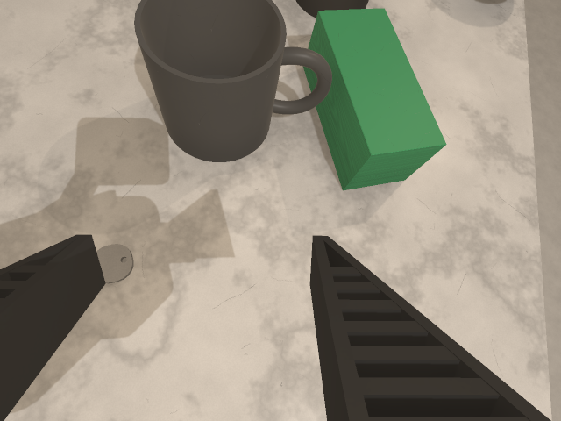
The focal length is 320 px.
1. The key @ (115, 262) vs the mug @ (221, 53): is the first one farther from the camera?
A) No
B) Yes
A
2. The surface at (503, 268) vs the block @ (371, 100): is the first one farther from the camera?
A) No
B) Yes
B
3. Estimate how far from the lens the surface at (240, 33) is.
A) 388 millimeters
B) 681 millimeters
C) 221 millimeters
C
